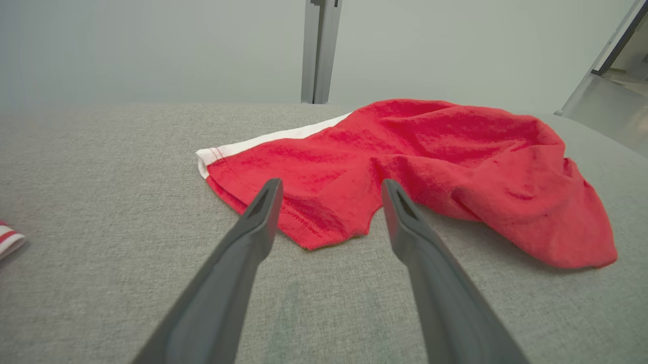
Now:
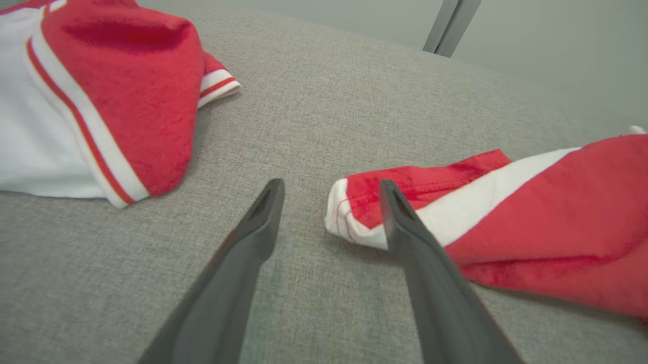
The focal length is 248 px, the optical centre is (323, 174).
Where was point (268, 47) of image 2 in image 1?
[81, 160]
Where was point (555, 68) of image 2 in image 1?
[416, 80]
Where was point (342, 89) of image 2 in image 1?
[167, 192]
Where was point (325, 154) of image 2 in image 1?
[130, 298]
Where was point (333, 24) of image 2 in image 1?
[204, 88]
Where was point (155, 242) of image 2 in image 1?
out of view
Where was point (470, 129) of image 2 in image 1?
hidden
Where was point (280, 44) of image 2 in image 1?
[99, 151]
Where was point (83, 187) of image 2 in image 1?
out of view
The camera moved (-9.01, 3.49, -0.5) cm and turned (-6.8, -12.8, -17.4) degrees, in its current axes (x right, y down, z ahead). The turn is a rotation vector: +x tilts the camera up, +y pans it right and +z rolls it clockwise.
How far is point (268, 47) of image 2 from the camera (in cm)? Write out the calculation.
Same point in image 1: (81, 160)
Lens distortion: too large to triangulate
Depth by eye ≈ 25.0 cm
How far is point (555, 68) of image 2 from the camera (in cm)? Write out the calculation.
Same point in image 1: (416, 80)
Lens distortion: too large to triangulate
Depth by eye ≈ 57.8 cm
